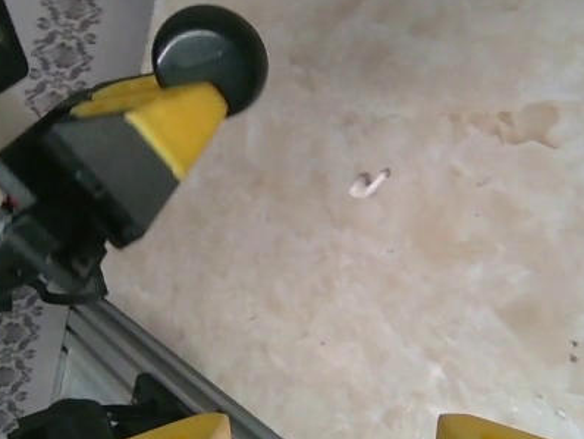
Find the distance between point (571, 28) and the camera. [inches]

12.8

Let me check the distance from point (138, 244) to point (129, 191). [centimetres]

43.9

